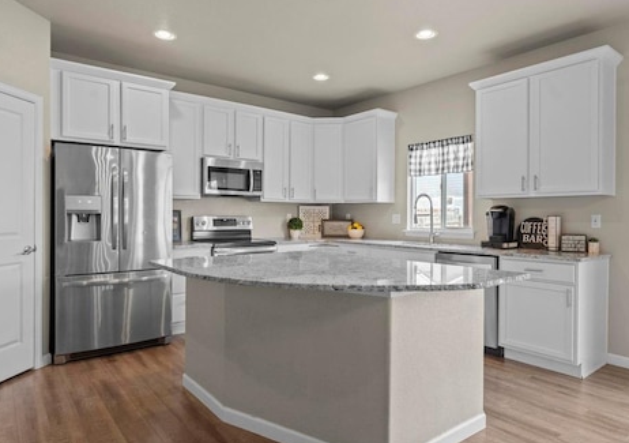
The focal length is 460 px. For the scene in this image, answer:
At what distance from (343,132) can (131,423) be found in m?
4.07

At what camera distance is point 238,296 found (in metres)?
2.45

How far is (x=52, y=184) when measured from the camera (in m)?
3.62

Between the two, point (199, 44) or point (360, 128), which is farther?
point (360, 128)

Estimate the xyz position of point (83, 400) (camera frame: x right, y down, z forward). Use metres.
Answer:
(-1.44, 1.12, 2.87)

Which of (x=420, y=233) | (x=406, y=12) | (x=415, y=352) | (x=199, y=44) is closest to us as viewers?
(x=415, y=352)

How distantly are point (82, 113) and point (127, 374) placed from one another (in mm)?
2130

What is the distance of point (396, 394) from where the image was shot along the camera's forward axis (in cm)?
195

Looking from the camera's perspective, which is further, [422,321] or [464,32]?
[464,32]

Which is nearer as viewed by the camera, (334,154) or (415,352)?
(415,352)

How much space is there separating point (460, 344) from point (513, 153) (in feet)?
7.35

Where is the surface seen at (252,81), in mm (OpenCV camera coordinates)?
(-675, -1544, 5101)

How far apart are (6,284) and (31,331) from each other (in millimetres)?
446

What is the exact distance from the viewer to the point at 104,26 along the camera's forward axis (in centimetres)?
369

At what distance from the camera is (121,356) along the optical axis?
151 inches

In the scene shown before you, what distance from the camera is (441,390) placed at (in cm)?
217

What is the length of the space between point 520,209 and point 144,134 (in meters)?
3.48

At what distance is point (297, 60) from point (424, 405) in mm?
3438

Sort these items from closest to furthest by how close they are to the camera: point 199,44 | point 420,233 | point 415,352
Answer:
point 415,352
point 199,44
point 420,233

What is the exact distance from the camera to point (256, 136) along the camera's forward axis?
5239 millimetres

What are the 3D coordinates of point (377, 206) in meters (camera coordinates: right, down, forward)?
(0.80, -0.18, 5.65)

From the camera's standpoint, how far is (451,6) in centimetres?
325

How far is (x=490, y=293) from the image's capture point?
147 inches
